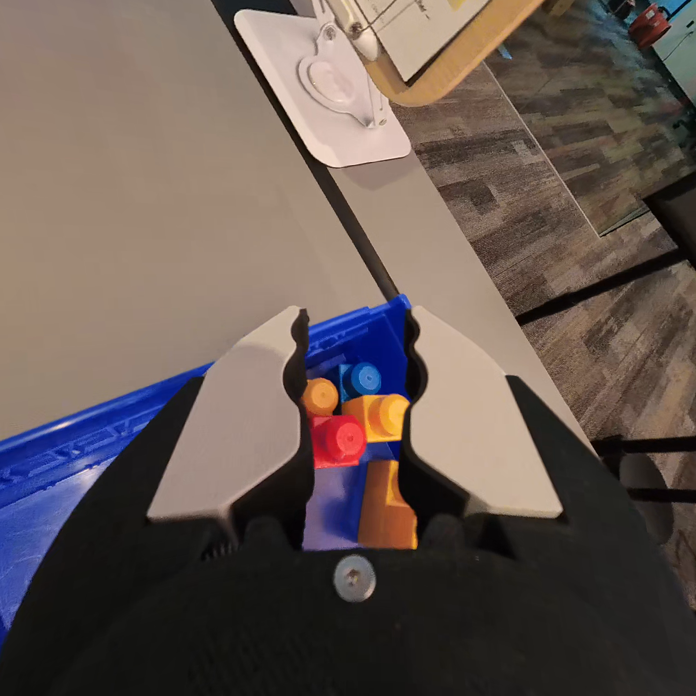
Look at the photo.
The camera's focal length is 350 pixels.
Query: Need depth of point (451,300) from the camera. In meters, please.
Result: about 0.426 m
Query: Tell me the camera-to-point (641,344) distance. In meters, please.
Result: about 2.039 m
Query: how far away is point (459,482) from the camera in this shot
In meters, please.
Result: about 0.068 m
